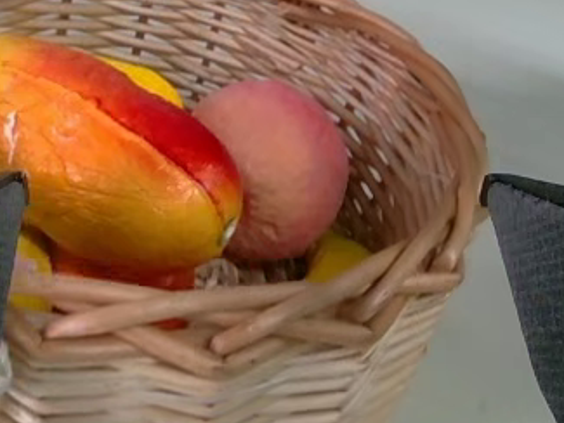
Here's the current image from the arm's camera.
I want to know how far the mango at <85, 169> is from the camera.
17.3 cm

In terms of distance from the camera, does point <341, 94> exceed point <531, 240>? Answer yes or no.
yes

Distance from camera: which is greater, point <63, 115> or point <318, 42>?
point <318, 42>

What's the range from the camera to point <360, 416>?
18.4 cm

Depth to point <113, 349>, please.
12.5 cm

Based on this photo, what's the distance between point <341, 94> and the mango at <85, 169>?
12.2 cm

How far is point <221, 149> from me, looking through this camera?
18.9 cm

